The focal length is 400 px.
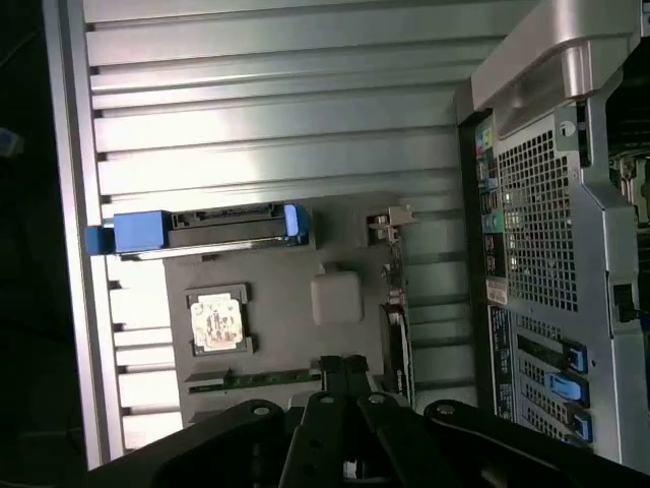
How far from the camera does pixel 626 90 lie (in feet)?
1.15

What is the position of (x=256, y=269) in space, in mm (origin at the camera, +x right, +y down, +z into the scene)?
(-61, 19, 360)

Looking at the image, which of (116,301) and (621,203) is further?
(116,301)

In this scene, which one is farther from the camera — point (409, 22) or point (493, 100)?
point (409, 22)

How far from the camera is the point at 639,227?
1.163 ft

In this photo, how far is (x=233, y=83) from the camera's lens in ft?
1.20

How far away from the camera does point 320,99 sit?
14.45 inches

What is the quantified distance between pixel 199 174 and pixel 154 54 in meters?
0.12

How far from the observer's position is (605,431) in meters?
0.21

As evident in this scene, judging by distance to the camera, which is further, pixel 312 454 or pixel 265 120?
pixel 265 120

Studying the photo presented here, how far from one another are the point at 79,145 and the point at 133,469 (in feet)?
1.23

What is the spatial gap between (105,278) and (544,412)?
15.47 inches

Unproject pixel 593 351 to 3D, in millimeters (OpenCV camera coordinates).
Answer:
(150, 57, 220)

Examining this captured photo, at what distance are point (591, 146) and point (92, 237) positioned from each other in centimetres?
27.2

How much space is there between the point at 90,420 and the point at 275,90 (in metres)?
0.35

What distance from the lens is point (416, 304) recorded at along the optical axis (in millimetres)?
373

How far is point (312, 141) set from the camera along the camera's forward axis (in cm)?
36.8

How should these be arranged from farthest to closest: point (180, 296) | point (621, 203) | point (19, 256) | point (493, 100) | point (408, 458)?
point (19, 256) > point (180, 296) > point (493, 100) > point (621, 203) > point (408, 458)

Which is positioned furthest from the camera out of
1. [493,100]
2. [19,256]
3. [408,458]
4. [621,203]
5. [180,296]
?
[19,256]

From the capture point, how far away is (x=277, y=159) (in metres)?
0.37

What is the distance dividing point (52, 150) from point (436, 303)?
1264 millimetres

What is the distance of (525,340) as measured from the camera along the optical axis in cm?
33.3

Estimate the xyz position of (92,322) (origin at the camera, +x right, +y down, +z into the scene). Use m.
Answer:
(-0.214, 0.068, 0.368)
